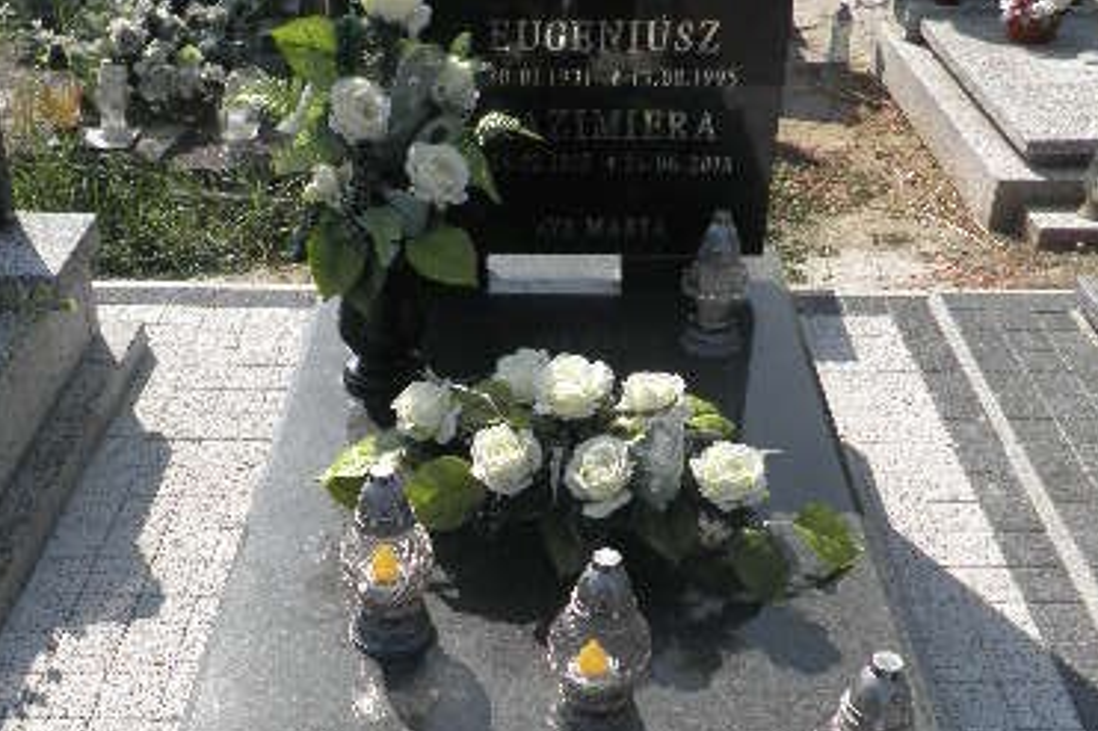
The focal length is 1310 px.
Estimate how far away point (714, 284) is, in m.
2.276
